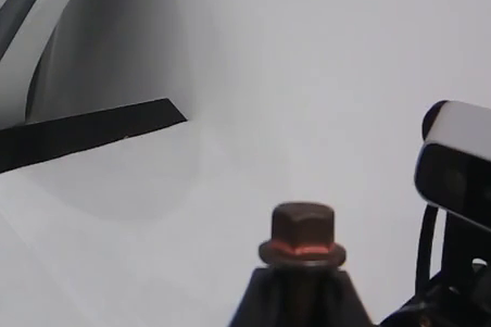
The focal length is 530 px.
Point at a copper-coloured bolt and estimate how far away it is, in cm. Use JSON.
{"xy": [301, 242], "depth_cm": 10.6}
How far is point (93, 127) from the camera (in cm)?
64.0
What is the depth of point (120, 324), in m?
0.451
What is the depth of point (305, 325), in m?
0.104
